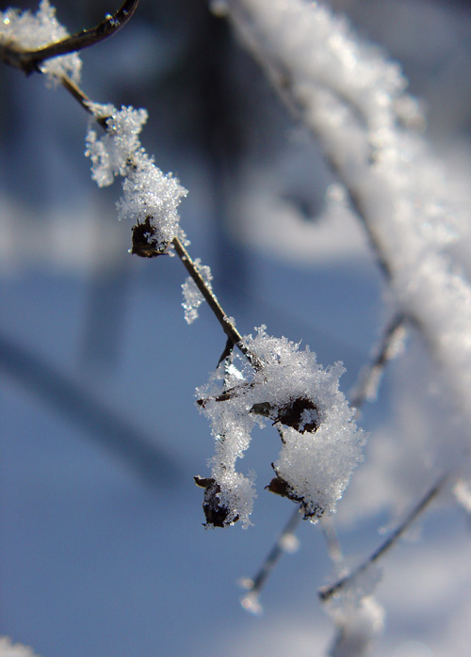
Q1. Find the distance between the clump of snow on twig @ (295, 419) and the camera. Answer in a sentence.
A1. The scene depth at the clump of snow on twig @ (295, 419) is 0.097 m.

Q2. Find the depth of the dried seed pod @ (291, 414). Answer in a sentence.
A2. From where the picture was taken, the dried seed pod @ (291, 414) is about 0.097 m away.

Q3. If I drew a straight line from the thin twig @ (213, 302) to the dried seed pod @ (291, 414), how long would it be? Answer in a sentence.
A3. The dried seed pod @ (291, 414) lies at a distance from the thin twig @ (213, 302) of about 0.020 m.

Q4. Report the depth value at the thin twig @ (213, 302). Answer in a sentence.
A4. In this image, the depth of the thin twig @ (213, 302) is roughly 0.100 m.

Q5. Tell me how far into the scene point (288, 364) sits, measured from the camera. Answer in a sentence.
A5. Judging by eye, point (288, 364) is 0.101 m from the camera.

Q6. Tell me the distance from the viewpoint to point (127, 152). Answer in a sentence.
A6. From the lens, point (127, 152) is about 0.111 m away.

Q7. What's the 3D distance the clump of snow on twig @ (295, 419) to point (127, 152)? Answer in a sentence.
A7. The direct distance between the clump of snow on twig @ (295, 419) and point (127, 152) works out to 0.052 m.

